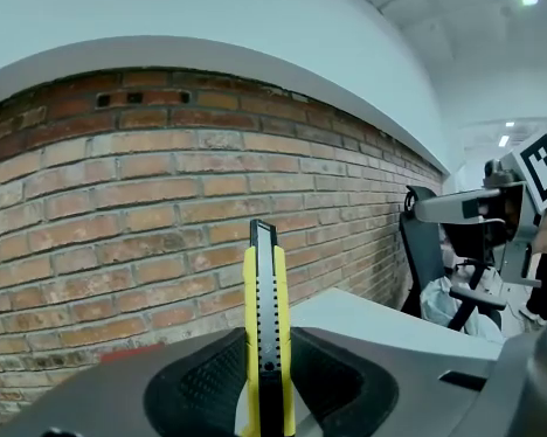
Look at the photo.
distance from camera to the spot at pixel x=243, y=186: 43.7 cm
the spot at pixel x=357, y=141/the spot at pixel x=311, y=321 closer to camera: the spot at pixel x=311, y=321
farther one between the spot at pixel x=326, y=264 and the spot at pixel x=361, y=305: the spot at pixel x=326, y=264
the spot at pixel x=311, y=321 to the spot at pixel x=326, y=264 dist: 22.8 cm
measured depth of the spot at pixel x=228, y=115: 41.6 cm
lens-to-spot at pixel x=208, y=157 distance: 39.1 cm
